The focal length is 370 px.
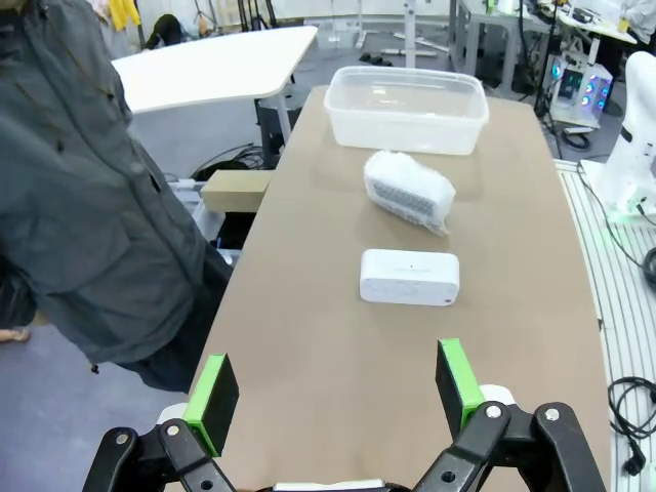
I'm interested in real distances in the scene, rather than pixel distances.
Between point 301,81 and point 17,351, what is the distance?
2.84 m

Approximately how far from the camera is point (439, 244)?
595 millimetres

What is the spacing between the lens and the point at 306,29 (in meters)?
1.30

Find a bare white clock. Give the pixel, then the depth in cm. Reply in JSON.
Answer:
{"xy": [409, 278], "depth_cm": 47.9}

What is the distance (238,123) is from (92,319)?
7.653 feet

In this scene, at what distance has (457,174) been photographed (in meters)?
0.69

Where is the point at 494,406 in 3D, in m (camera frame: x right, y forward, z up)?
(0.046, 0.092, -0.043)

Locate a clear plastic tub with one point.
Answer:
[405, 108]

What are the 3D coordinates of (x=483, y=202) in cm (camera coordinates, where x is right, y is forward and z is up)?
(28.1, 64.6, 9.2)

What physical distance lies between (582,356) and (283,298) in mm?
465

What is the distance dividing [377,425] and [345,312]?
0.561 feet

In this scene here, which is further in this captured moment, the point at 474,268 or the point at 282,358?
the point at 474,268

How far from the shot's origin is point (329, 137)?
799 mm

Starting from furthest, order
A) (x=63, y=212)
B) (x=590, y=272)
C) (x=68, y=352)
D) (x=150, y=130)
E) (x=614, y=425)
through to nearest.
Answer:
1. (x=150, y=130)
2. (x=68, y=352)
3. (x=590, y=272)
4. (x=614, y=425)
5. (x=63, y=212)

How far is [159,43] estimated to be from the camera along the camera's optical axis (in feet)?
11.72

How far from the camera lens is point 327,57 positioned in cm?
314.6

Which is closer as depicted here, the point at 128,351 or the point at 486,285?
the point at 486,285

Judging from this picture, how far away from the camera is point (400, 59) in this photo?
3019 mm

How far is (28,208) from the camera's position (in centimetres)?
34.7
